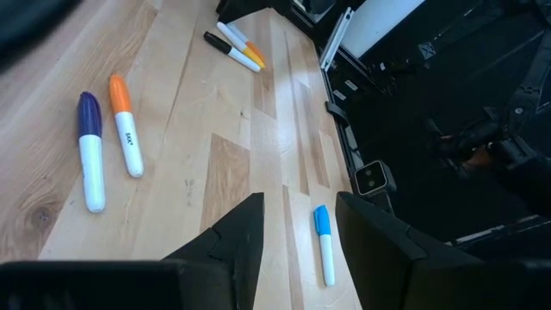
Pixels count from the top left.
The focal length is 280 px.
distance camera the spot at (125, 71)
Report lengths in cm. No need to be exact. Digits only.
24
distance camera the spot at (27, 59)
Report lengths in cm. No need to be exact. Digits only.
19
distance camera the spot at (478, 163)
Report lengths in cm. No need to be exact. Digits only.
42
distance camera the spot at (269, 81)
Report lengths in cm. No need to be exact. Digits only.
42
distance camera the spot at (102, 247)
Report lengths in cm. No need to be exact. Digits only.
16
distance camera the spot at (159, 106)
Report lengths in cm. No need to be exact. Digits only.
25
